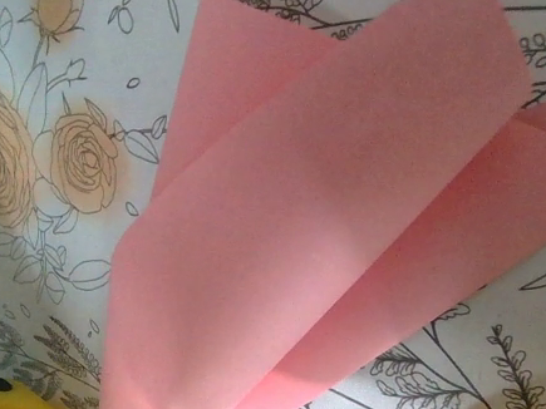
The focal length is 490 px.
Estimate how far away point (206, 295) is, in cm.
9.4
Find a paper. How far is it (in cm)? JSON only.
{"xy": [298, 228], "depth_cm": 8.3}
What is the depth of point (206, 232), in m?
0.092
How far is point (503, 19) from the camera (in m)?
0.066
